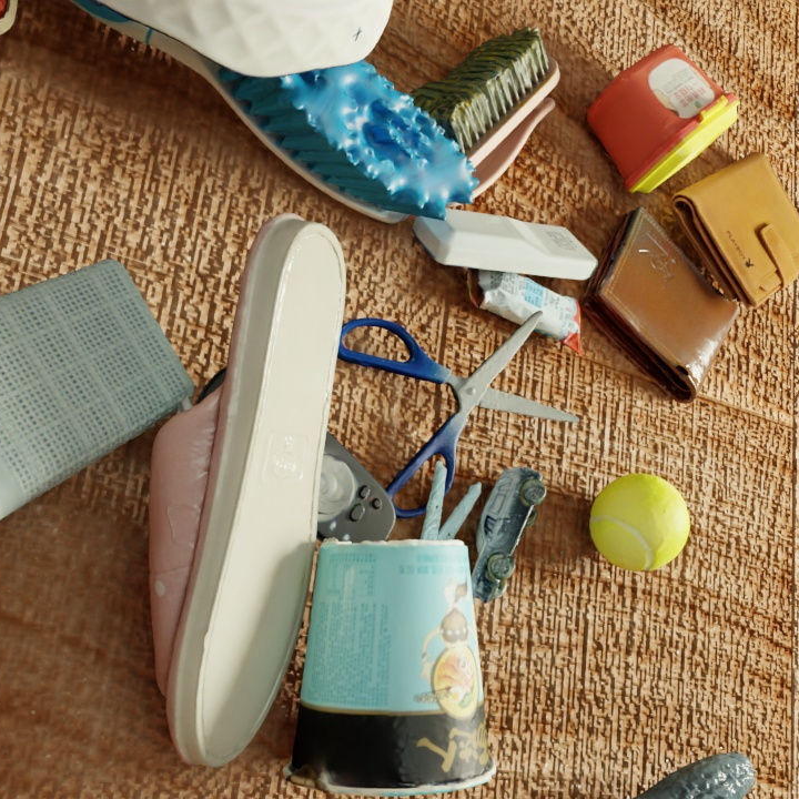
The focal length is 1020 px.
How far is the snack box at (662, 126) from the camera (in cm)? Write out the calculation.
Edge pixels: (624, 182), (734, 94)
Real size across the line of sight ≈ 10.6 cm
Size in pixels = sqrt((734 - 624)^2 + (182 - 94)^2) = 141 px
Depth = focal length * real size / size in pixels = 1020 * 10.6 / 141 = 76.7 cm
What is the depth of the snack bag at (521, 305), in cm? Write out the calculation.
Edge pixels: (468, 275), (580, 328)
Real size across the line of sight ≈ 8.4 cm
Size in pixels = sqrt((580 - 468)^2 + (328 - 275)^2) = 124 px
Depth = focal length * real size / size in pixels = 1020 * 8.4 / 124 = 69.1 cm
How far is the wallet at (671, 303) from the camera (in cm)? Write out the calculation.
Edge pixels: (636, 208), (693, 399)
Real size across the line of sight ≈ 14.8 cm
Size in pixels = sqrt((693 - 636)^2 + (399 - 208)^2) = 199 px
Depth = focal length * real size / size in pixels = 1020 * 14.8 / 199 = 75.9 cm
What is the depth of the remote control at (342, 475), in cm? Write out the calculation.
Edge pixels: (220, 369), (383, 541)
Real size across the line of sight ≈ 13.4 cm
Size in pixels = sqrt((383 - 220)^2 + (541 - 369)^2) = 237 px
Depth = focal length * real size / size in pixels = 1020 * 13.4 / 237 = 57.7 cm
